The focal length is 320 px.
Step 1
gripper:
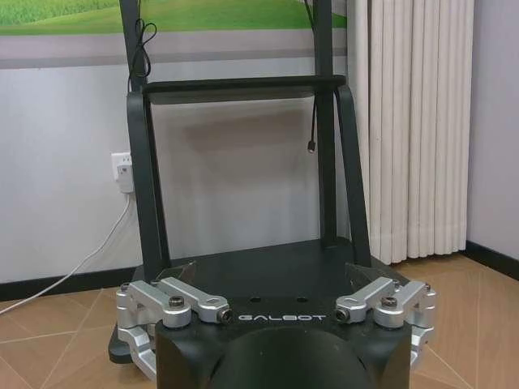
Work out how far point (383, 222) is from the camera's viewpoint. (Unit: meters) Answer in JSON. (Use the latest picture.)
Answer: {"estimate_m": 0.990}
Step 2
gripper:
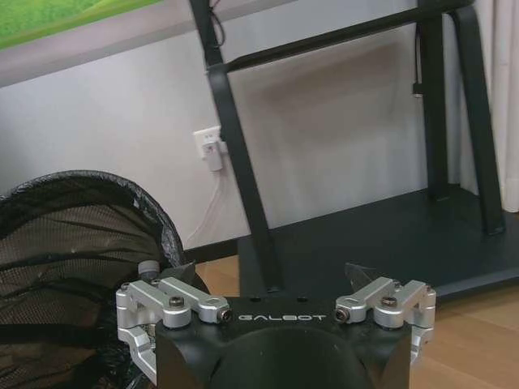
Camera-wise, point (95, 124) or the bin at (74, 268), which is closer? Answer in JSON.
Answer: {"estimate": "bin at (74, 268)"}
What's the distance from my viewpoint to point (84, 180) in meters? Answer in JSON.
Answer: {"estimate_m": 0.307}
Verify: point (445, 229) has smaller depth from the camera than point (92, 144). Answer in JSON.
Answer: {"estimate": true}
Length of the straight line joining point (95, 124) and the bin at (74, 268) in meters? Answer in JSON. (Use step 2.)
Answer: {"estimate_m": 0.681}
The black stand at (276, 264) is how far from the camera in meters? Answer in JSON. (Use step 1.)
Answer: {"estimate_m": 0.933}
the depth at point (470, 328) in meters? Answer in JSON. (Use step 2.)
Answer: {"estimate_m": 0.620}
